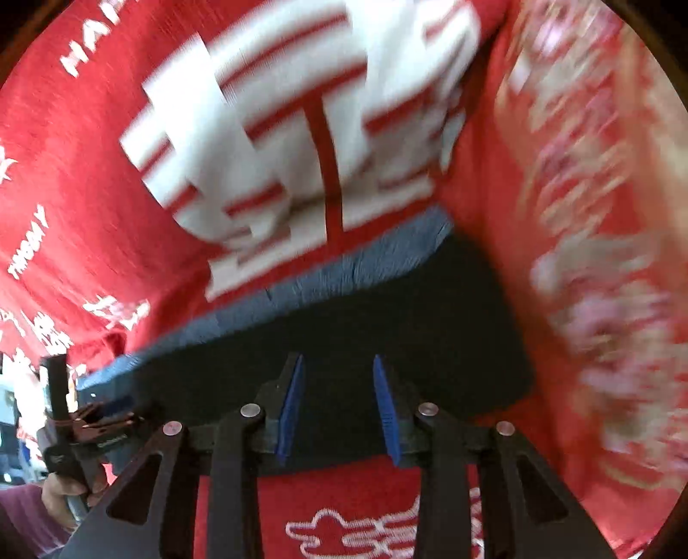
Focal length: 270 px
Which has the larger depth value, point (317, 154) or point (265, 313)?
1. point (265, 313) 2. point (317, 154)
1
Find out if point (164, 133) is farther than 10 centimetres from the camera
1. Yes 2. No
1
How far apart, point to point, are point (164, 133) and point (456, 306)?
1. 44.2 centimetres 2. 75.3 centimetres 3. 25.9 centimetres 4. 128.5 centimetres
3
Say the depth of point (364, 305).
1. 80.4 centimetres 2. 40.4 centimetres 3. 159.7 centimetres 4. 20.3 centimetres
4
Who is nearer to the camera, point (456, 306) or point (276, 304)?
1. point (276, 304) 2. point (456, 306)
2
